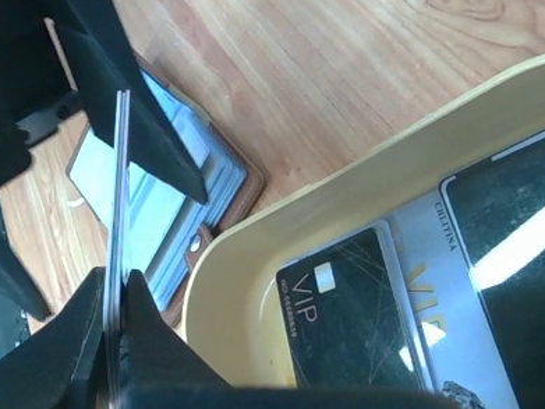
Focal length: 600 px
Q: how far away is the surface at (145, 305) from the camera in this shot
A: 0.114 m
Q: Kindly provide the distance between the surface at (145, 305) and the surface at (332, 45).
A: 0.200 m
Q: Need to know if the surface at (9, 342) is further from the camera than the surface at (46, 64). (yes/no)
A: yes
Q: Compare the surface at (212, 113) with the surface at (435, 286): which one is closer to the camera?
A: the surface at (435, 286)
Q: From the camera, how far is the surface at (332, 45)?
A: 0.285 m
